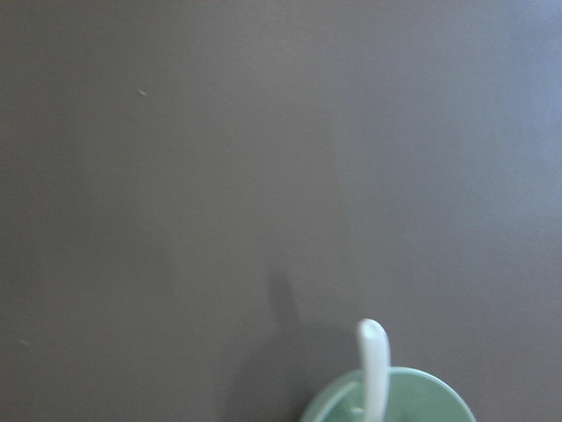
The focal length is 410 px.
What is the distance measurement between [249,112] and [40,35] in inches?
5.95

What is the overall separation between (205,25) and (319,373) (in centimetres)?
27.4

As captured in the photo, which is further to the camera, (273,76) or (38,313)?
(273,76)

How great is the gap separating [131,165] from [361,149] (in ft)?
0.581

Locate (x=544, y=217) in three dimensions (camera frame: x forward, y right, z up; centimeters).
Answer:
(36.8, 23.8, -0.4)

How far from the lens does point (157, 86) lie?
0.293 meters

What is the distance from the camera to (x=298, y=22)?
13.00 inches

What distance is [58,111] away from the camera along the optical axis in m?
0.275

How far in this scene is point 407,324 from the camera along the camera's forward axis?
12.66 inches

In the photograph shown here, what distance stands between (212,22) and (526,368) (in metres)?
0.379

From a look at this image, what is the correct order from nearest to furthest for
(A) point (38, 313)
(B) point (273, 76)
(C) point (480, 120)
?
(A) point (38, 313) < (B) point (273, 76) < (C) point (480, 120)

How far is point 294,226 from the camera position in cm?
31.0

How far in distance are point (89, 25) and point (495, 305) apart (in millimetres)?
383

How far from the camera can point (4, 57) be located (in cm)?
27.1

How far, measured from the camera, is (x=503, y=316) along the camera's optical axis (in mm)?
344

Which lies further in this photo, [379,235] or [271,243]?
[379,235]

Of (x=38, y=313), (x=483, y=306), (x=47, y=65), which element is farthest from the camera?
(x=483, y=306)

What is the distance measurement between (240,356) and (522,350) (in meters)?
0.241

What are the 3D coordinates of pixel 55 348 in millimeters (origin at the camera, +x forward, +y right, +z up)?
(254, -141, -84)

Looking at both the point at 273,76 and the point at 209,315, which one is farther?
the point at 273,76

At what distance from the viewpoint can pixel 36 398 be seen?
247mm

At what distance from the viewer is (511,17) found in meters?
0.389

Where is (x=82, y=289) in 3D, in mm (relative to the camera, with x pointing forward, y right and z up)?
(263, -128, -49)
